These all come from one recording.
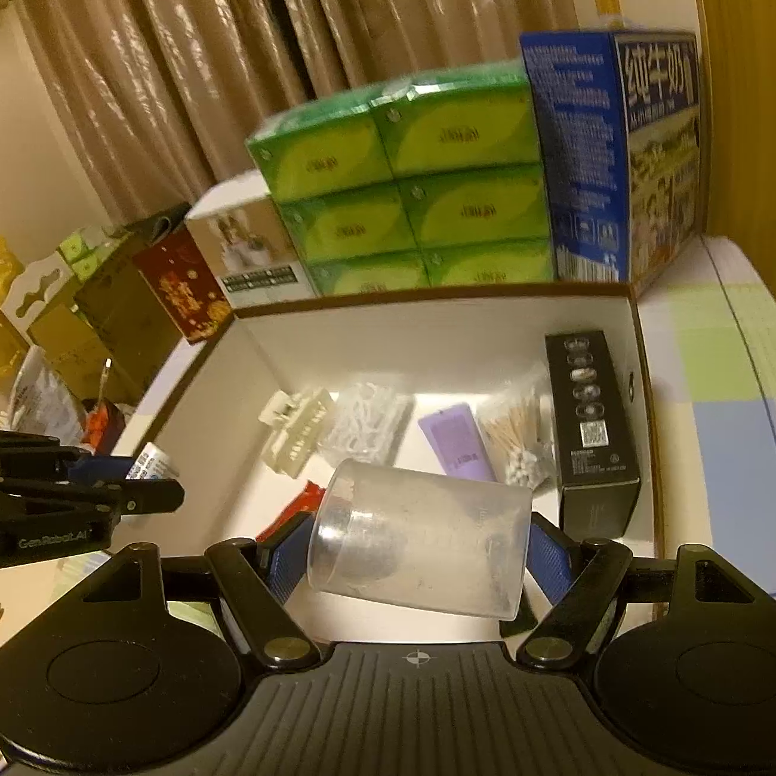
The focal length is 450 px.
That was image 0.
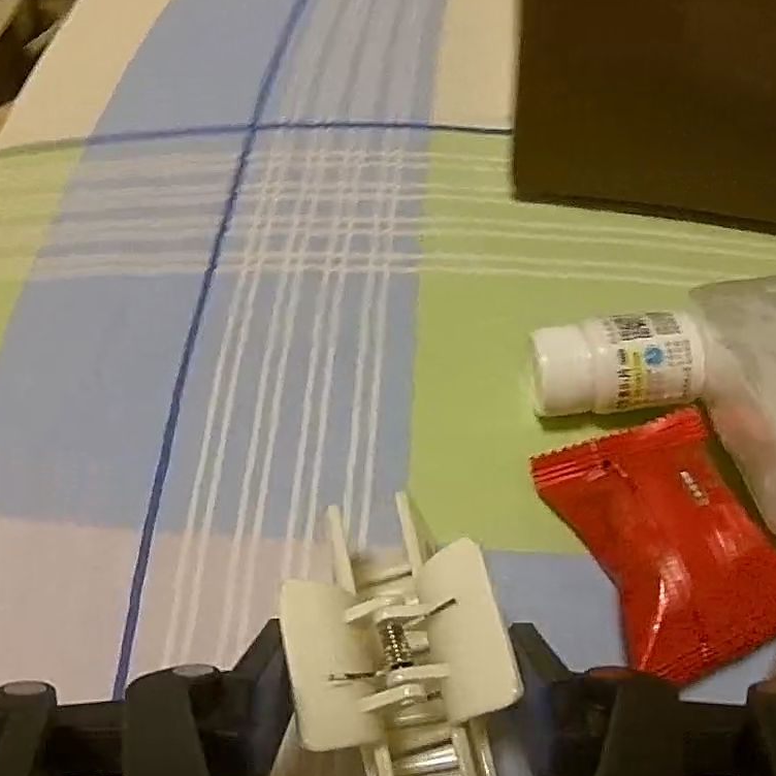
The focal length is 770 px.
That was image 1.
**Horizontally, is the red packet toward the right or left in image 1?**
Right.

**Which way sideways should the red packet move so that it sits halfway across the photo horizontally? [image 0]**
Right.

